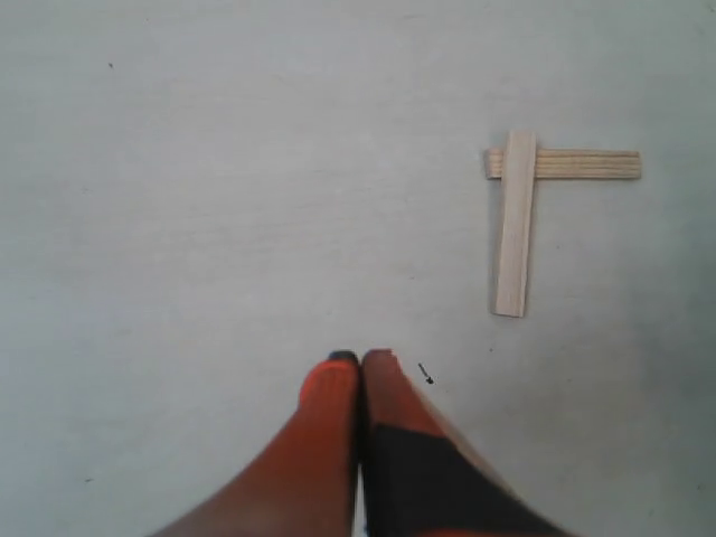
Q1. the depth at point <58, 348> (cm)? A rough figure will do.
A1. 26 cm

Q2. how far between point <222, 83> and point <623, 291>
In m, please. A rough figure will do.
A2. 0.29 m

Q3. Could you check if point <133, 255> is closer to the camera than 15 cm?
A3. No

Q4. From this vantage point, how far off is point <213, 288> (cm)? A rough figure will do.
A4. 29 cm

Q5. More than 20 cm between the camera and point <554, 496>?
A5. Yes

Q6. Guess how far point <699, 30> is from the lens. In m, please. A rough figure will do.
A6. 0.45 m

